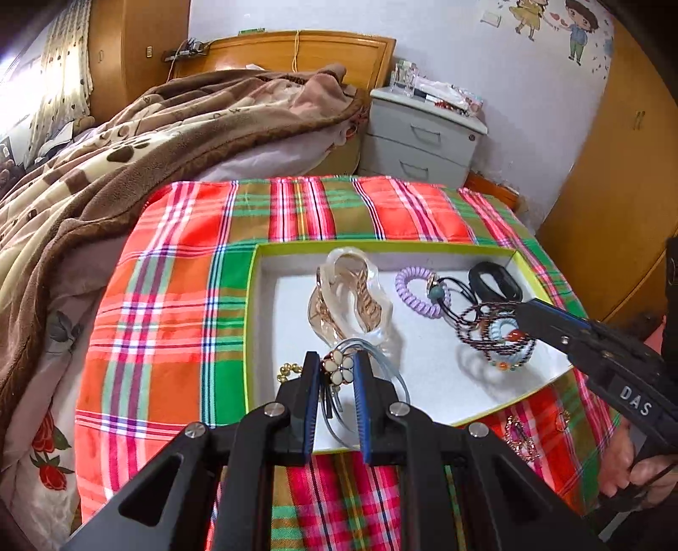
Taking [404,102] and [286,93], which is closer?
[404,102]

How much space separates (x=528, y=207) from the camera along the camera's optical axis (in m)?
1.08

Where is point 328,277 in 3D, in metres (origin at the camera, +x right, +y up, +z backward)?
(-0.005, 0.009, -0.175)

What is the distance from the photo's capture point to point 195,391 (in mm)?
148

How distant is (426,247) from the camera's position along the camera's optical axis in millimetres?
227

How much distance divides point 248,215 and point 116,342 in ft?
0.61

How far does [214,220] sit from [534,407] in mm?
365

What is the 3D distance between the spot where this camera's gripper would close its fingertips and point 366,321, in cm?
4.9

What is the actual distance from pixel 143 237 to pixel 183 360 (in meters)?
0.17

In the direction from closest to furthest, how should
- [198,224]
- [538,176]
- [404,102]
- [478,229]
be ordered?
[198,224]
[478,229]
[404,102]
[538,176]

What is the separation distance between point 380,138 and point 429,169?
7.86 inches

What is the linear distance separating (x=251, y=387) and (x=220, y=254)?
0.465 feet

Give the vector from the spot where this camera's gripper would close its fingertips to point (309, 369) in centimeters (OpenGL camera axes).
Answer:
(-1.0, 0.3, 2.6)

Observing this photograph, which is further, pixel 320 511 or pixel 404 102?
pixel 404 102

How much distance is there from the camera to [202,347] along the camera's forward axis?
6.64 inches

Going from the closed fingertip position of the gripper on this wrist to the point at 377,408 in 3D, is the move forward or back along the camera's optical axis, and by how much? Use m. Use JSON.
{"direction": "back", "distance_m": 0.050}

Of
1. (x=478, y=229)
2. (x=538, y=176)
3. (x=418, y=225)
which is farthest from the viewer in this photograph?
(x=538, y=176)

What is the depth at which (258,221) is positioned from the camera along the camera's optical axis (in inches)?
10.31

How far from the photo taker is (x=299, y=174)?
55.7cm

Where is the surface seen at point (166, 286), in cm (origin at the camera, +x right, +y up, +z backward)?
(-14.9, 0.4, -19.6)

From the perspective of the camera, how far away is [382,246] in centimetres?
21.9

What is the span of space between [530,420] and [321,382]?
192mm

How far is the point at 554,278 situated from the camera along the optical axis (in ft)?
0.92

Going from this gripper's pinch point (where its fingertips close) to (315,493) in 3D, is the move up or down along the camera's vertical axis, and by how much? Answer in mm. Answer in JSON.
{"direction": "down", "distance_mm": 85}

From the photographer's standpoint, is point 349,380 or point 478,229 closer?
point 349,380

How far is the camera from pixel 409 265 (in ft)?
0.78

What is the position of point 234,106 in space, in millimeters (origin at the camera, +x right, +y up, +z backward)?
(-364, 668, -711)
